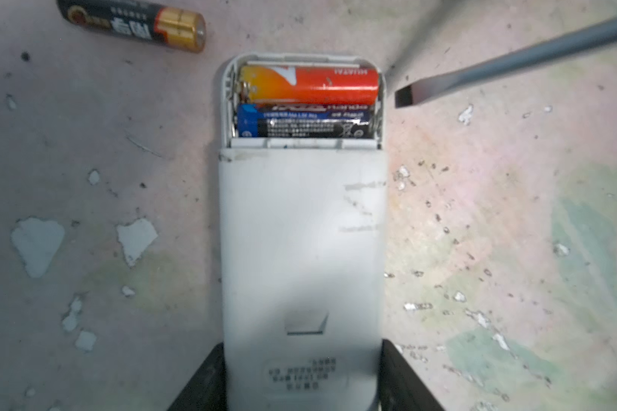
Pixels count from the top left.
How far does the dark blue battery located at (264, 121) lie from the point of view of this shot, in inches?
Around 3.0in
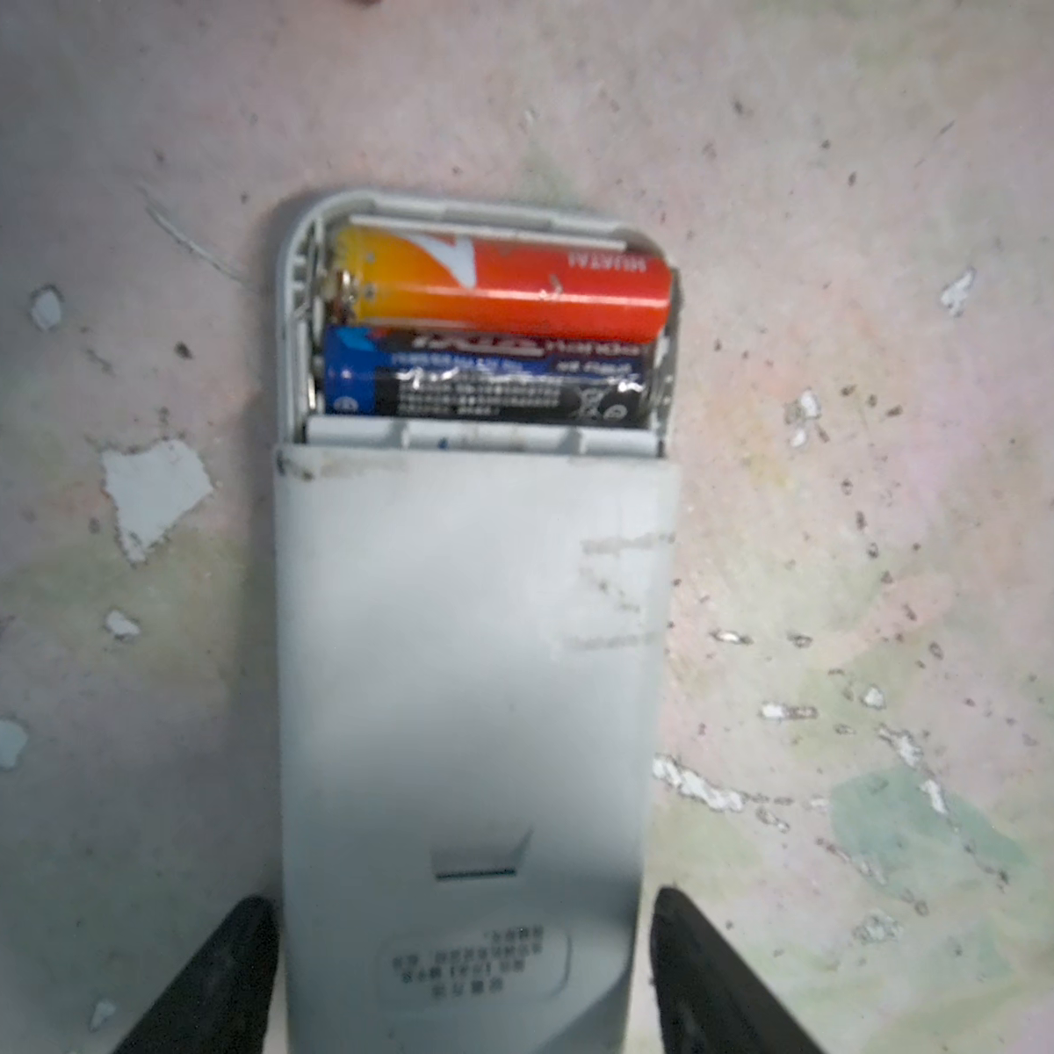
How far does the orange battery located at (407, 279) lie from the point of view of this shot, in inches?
Around 2.8in
